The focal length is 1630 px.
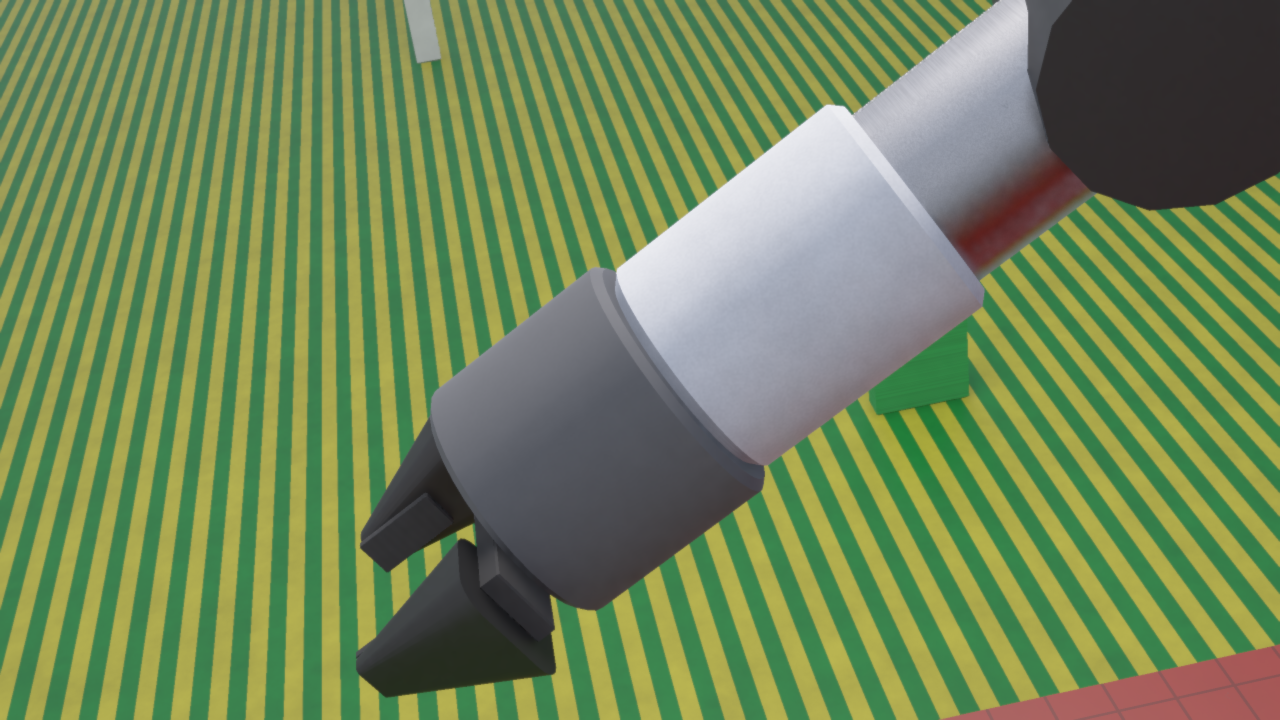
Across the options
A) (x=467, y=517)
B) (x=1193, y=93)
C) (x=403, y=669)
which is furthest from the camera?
(x=467, y=517)

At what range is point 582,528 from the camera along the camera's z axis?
0.388 metres

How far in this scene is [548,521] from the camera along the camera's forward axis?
38.7cm

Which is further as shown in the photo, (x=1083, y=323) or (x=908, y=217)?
(x=1083, y=323)

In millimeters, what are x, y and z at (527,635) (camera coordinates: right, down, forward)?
(-27, 66, 387)

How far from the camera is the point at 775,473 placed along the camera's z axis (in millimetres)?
2014

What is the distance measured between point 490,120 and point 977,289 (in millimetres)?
2763

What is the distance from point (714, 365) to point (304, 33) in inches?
135.72

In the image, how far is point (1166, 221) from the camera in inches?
95.41

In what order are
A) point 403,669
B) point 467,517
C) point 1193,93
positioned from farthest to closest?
point 467,517, point 403,669, point 1193,93

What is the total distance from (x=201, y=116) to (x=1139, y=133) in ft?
10.293

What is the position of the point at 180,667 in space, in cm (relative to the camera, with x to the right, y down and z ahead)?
(-52.2, 34.9, 184.7)

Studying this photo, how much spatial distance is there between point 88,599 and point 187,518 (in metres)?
0.171

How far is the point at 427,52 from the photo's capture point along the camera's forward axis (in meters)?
3.386

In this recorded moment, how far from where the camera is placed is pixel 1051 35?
35.4cm

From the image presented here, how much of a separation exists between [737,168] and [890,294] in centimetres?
241.7

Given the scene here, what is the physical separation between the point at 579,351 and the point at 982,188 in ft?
0.332

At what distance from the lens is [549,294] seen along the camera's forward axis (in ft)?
8.133

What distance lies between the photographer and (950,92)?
37.7 cm

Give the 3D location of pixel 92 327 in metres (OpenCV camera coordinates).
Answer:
(-0.870, -0.052, 2.581)

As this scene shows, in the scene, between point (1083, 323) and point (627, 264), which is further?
point (1083, 323)

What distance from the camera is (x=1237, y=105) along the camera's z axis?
0.361 metres
